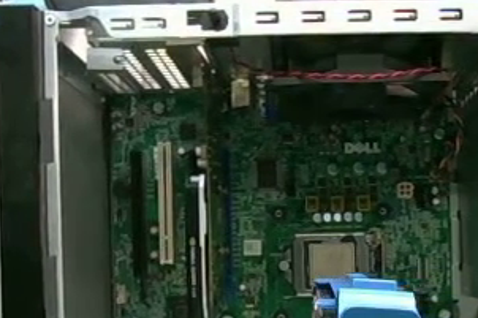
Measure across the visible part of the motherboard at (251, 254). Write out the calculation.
True span ≈ 24.3 cm
Opposite edges: (113, 258), (452, 249)
Apparent span = sqrt((452 - 113)^2 + (258 - 249)^2) = 339 px
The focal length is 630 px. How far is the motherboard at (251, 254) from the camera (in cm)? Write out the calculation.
Distance from the camera = focal length * true span / apparent span = 630 * 24.3 / 339 = 45.2 cm
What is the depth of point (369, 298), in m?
0.13
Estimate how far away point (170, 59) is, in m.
0.37
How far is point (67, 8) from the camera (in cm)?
33.6
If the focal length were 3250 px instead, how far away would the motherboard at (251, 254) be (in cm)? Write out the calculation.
Distance from the camera = focal length * true span / apparent span = 3250 * 24.3 / 339 = 233.0 cm
